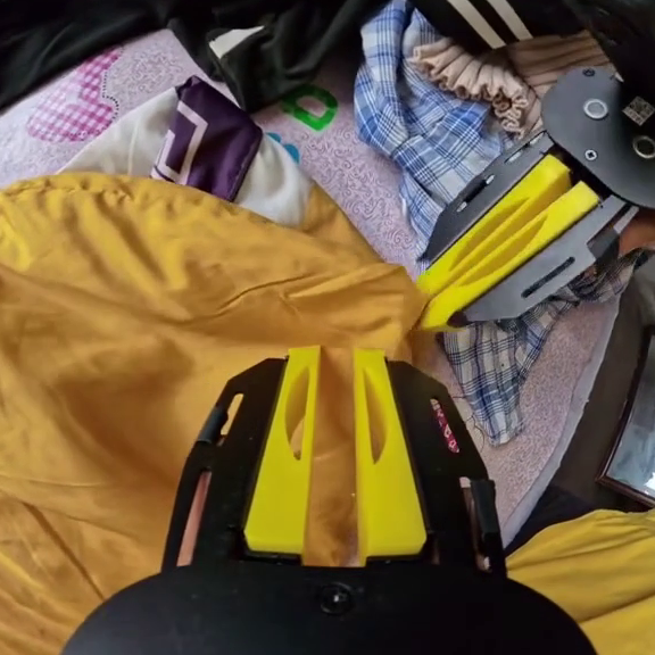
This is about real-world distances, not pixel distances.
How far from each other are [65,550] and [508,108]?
0.635 m

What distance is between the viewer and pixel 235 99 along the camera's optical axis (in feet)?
0.970

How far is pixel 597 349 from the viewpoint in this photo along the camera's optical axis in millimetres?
492

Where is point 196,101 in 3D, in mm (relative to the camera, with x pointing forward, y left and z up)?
(259, 128, 226)

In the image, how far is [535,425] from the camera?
441 millimetres

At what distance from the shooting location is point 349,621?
0.129 ft

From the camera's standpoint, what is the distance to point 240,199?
0.951 ft

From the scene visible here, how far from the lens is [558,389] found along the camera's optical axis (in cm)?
45.5

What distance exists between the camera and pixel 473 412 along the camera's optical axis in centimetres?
39.6

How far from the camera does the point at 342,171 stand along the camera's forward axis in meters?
0.343

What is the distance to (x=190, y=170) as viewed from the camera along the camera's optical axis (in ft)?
0.884

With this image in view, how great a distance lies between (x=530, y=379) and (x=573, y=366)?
0.133 meters

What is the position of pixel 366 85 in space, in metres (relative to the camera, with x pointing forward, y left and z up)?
(0.269, -0.039, 0.241)

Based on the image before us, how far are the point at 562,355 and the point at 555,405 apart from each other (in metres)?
0.087

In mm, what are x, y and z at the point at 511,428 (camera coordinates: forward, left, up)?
(420, -279, -146)
